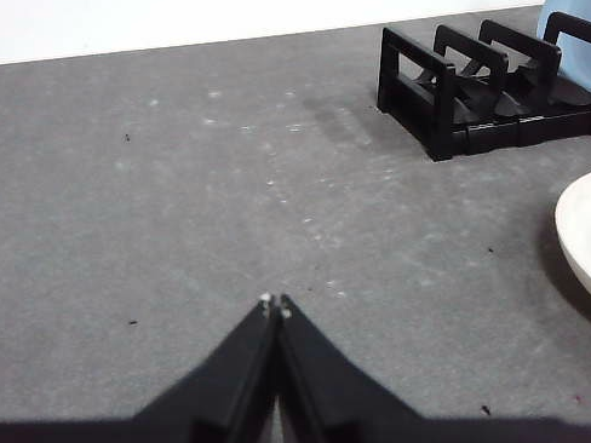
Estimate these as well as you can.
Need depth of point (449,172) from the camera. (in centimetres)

The range from the camera to point (449,172) is 43.4 cm.

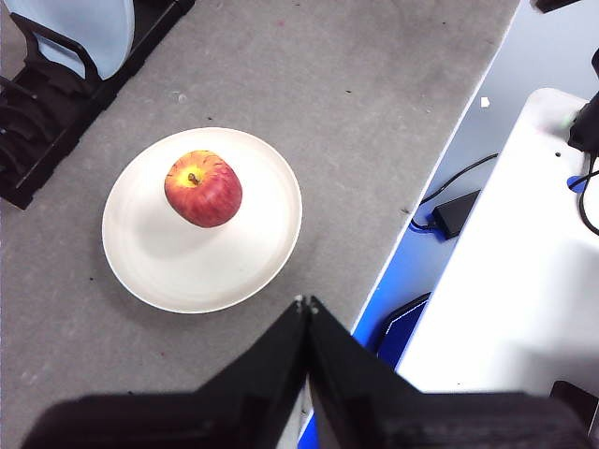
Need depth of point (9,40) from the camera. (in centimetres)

The range from the camera to point (9,40) is 56.4 cm.

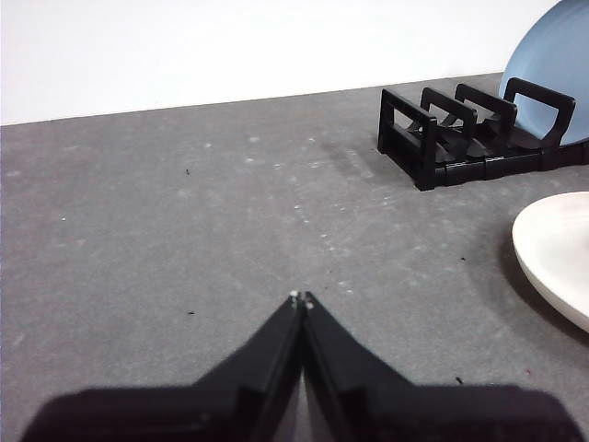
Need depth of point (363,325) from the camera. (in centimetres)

The range from the camera to point (363,325) is 28.7 cm.

